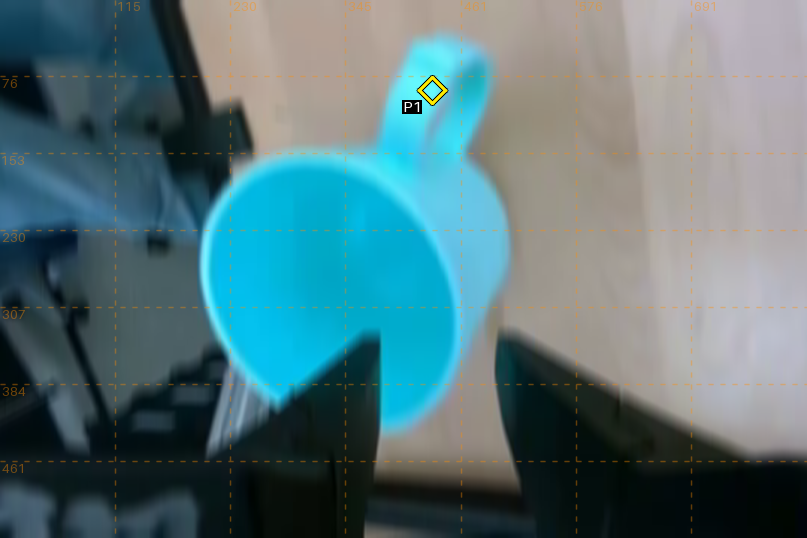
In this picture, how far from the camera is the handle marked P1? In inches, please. 4.7 inches
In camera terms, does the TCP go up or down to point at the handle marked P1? up
